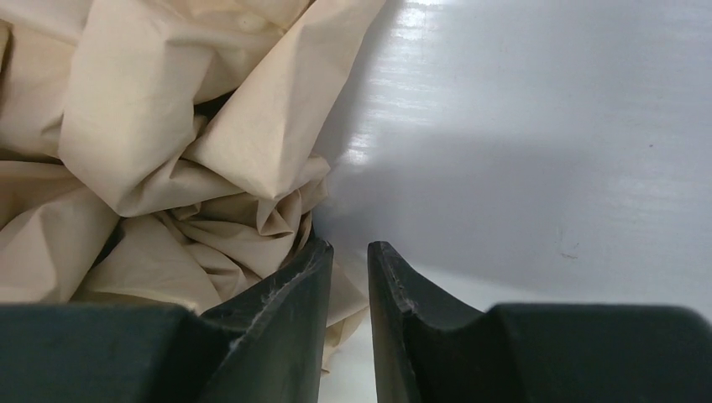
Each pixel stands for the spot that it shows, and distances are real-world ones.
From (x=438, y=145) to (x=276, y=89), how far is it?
0.061 m

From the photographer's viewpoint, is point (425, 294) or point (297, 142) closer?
point (425, 294)

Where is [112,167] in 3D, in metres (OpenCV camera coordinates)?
(-0.072, -0.010, 0.107)

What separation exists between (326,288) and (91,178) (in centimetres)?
8.6

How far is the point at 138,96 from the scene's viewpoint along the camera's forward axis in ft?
0.333

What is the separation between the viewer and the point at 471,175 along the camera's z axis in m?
0.134

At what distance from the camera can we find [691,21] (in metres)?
0.099

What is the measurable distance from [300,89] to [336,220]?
6.7 cm

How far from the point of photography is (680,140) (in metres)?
0.111

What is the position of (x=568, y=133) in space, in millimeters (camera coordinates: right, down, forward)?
(71, -22, 119)

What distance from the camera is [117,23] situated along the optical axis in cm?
9.9

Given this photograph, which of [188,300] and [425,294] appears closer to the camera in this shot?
[425,294]

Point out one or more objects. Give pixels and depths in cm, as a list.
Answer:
- fabric (167, 126): 10.7 cm

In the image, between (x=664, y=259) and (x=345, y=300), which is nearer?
(x=664, y=259)

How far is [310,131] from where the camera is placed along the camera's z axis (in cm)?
11.5

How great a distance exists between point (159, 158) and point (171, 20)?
0.129 feet

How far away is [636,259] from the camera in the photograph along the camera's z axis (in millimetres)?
130

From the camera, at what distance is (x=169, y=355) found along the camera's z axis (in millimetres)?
32
